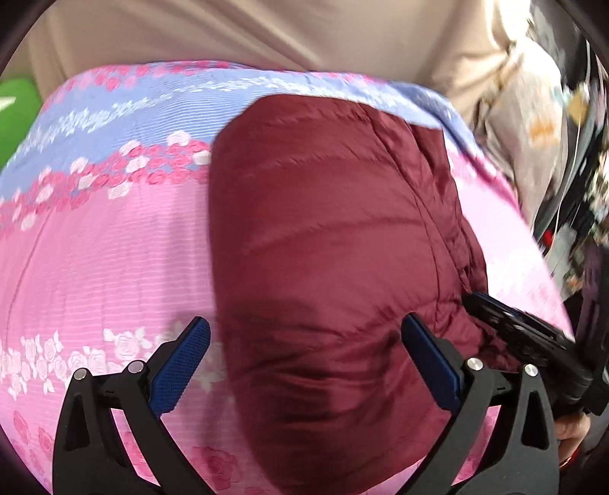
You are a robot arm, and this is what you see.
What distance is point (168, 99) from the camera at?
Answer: 12.3 in
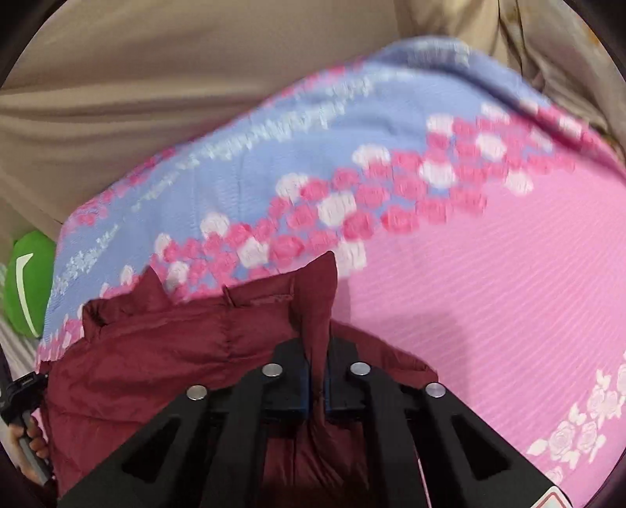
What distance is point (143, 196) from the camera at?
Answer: 13.4 in
